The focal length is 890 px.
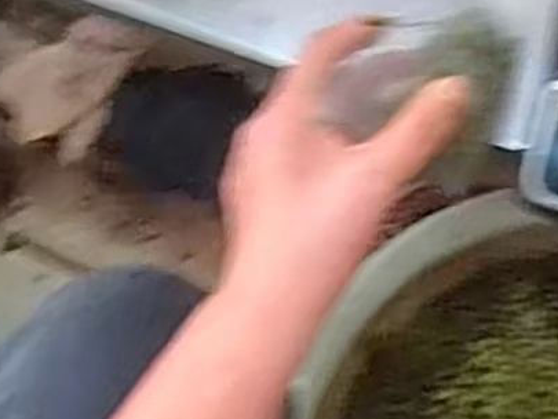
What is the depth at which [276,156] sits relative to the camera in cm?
36.8

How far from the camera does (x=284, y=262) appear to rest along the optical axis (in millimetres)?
354

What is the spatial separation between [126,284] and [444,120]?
0.170 meters

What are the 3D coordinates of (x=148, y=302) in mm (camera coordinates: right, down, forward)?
(-60, 43, 442)

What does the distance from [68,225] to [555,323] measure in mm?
577

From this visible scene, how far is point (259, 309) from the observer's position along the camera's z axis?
0.352 metres

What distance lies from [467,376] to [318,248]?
21.9 centimetres

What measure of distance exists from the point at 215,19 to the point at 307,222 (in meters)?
0.179

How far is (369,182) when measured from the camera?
357 millimetres

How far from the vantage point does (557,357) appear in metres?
0.517

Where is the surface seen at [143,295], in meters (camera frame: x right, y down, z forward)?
(-0.062, 0.040, 0.441)

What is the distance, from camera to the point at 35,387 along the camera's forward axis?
0.410 metres

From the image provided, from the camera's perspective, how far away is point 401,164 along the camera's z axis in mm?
359

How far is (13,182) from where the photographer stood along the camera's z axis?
0.935m

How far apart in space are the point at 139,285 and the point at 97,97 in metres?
0.323

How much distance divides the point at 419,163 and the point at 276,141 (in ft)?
0.195

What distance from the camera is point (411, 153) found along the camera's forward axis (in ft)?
1.178

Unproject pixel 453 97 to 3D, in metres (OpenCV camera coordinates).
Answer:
(0.071, -0.046, 0.359)
